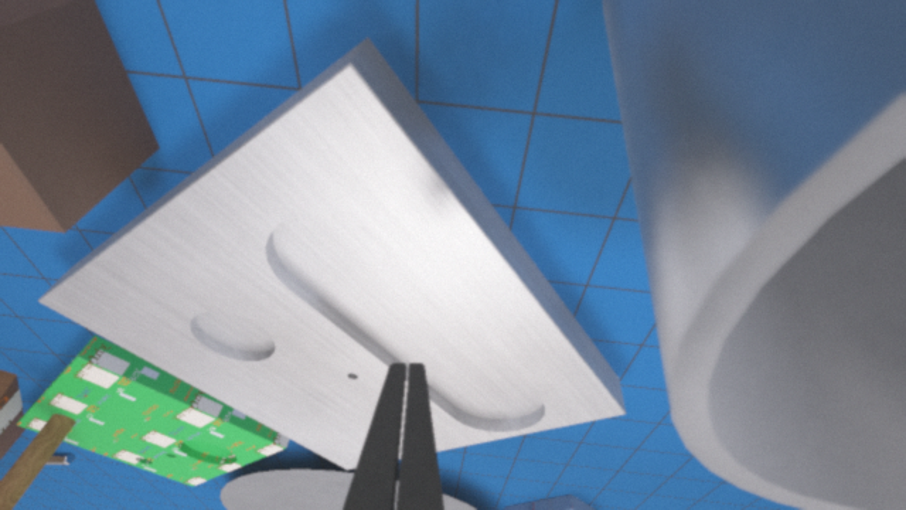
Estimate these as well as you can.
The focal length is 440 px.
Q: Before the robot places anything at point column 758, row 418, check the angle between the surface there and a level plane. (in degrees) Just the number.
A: 84
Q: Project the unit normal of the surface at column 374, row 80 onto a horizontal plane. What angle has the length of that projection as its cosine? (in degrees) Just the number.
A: 1
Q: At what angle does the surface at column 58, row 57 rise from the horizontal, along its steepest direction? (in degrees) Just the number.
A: 90
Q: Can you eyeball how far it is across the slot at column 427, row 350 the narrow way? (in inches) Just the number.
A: 2
